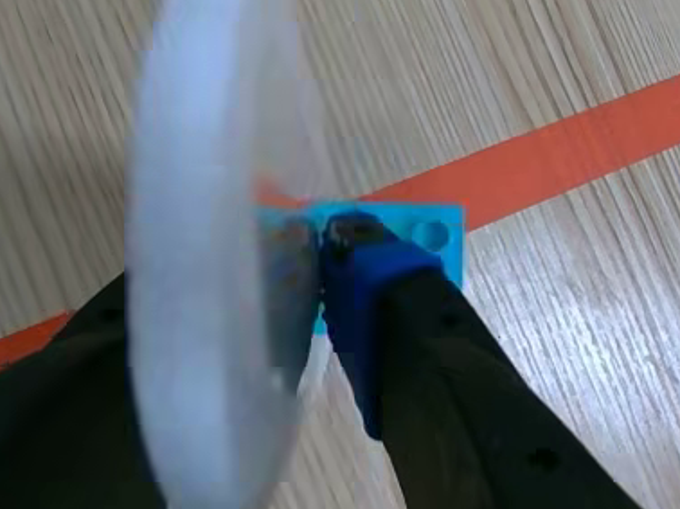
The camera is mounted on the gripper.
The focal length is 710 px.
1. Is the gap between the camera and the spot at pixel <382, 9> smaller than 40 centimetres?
yes
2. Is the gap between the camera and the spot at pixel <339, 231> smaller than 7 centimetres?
no
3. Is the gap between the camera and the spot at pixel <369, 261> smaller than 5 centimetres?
no
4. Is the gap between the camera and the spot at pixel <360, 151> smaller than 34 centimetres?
yes
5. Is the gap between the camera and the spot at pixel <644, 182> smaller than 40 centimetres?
yes
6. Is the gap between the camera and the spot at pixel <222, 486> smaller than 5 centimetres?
no
